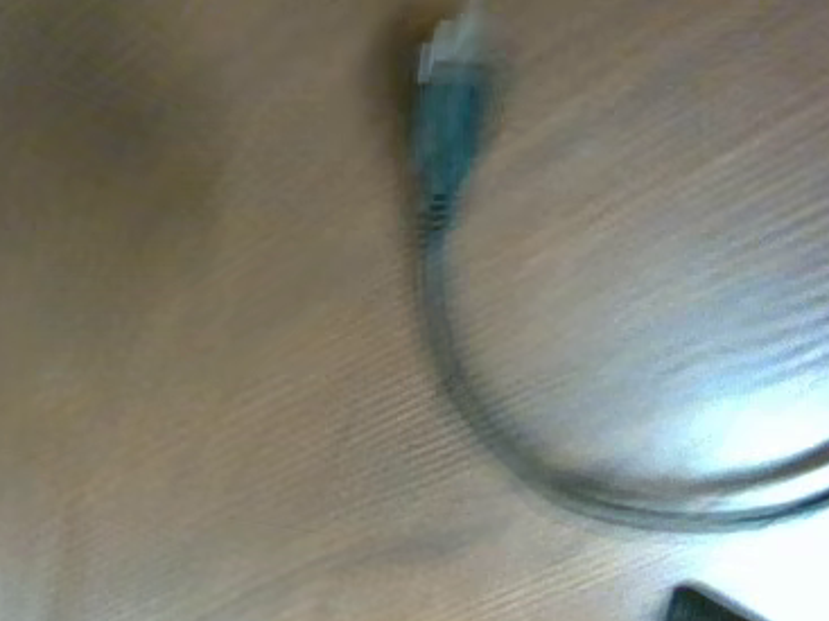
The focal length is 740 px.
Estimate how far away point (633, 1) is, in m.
0.184
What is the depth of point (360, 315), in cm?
21.0
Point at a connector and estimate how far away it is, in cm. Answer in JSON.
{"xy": [452, 73], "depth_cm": 19.2}
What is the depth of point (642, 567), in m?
0.217
